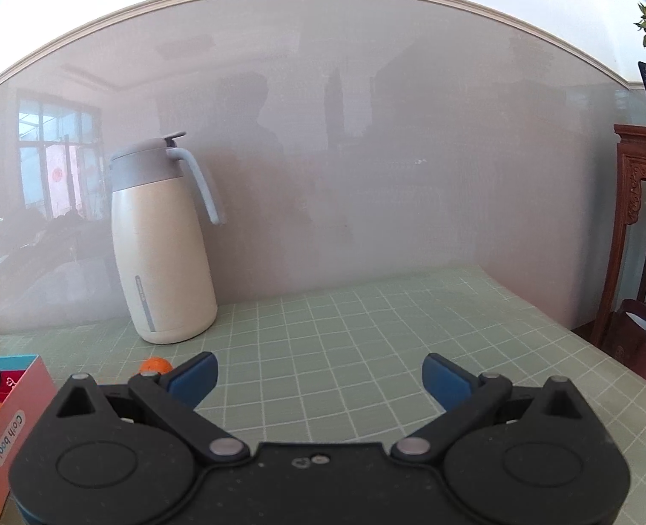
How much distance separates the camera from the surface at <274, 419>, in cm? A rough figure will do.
Roughly 25 centimeters.
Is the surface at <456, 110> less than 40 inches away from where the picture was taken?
Yes
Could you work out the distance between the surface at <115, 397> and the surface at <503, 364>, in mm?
Roughly 335 millimeters in a straight line.
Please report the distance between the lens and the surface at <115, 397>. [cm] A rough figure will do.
I'd say 7 centimeters.
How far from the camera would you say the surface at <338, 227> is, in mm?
Roughly 512 millimeters from the viewpoint.
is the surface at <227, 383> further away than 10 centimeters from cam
Yes
